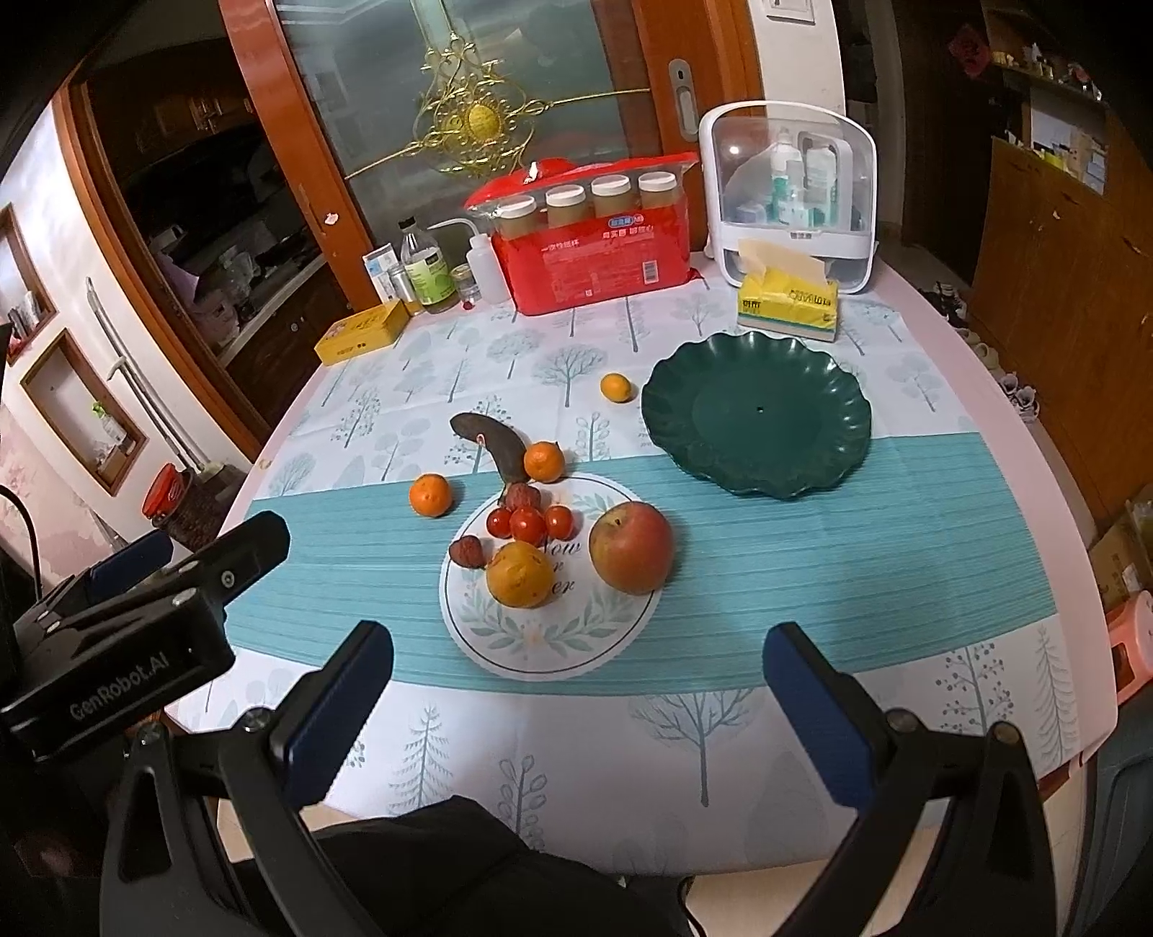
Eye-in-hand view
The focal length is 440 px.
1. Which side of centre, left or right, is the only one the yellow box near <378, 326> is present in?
Left
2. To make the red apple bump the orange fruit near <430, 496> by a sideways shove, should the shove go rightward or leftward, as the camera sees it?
Leftward
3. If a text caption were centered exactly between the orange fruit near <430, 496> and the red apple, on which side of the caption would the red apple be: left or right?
Right
